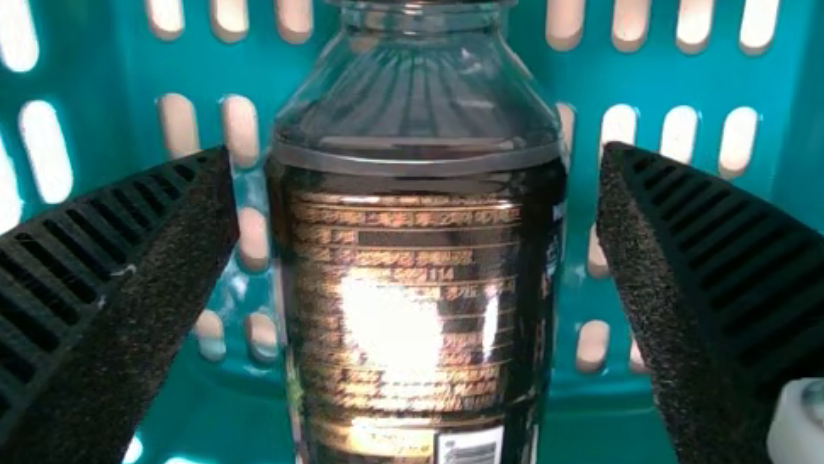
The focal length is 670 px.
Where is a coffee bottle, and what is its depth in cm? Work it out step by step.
Location: (412, 345)
Opposite edges: (272, 244), (561, 244)
Size in the image = 561 − 272 = 289 px
Actual size ≈ 5.8 cm
Depth = focal length × actual size ÷ size in the image = 670 × 5.8 ÷ 289 = 13.4 cm
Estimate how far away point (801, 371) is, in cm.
7.9
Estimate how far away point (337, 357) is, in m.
0.128
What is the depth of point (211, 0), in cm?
19.1
